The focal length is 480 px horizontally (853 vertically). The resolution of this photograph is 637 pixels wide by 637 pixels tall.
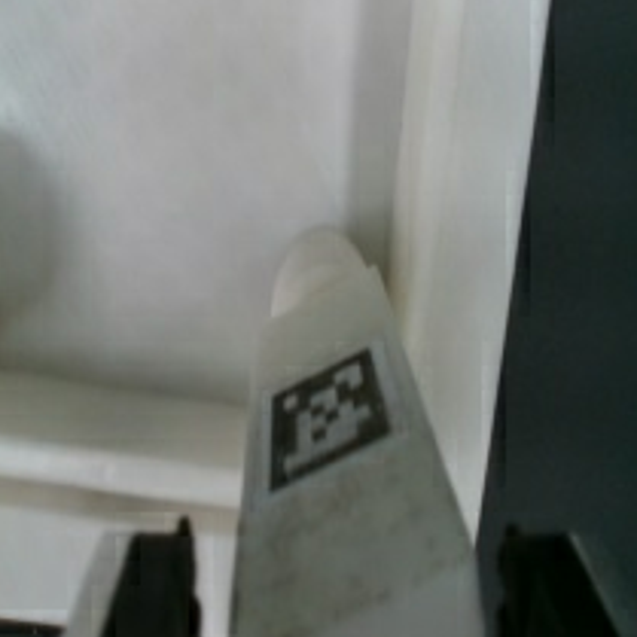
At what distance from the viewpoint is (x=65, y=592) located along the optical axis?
0.136 m

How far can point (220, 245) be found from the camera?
5.81 inches

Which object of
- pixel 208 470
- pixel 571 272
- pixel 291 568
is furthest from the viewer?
pixel 571 272

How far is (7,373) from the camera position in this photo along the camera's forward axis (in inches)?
5.98

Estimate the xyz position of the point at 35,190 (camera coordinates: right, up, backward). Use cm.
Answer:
(-8.4, 2.1, -14.3)

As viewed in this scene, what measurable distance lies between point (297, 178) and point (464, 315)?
54 mm

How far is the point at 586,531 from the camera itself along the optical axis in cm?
17.1

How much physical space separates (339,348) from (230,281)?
0.206 ft

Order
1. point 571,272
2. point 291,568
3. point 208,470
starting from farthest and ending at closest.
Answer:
point 571,272, point 208,470, point 291,568

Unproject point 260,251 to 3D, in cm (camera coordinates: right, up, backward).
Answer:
(-1.8, 1.2, -14.8)

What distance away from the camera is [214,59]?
0.138 m

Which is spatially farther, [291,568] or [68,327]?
[68,327]

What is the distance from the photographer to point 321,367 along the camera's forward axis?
0.310 ft

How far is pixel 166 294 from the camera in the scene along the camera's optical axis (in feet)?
0.491

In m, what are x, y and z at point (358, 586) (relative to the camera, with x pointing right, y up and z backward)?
(0.005, -0.019, -0.061)

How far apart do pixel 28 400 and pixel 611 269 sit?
0.595 feet

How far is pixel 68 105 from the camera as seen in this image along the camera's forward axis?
0.139m

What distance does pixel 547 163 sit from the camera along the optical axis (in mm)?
148

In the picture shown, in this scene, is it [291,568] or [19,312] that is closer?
[291,568]

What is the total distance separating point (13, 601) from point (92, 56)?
9.0cm

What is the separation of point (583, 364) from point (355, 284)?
3.65 inches

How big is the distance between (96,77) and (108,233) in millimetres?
26

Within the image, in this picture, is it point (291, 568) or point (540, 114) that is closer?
point (291, 568)
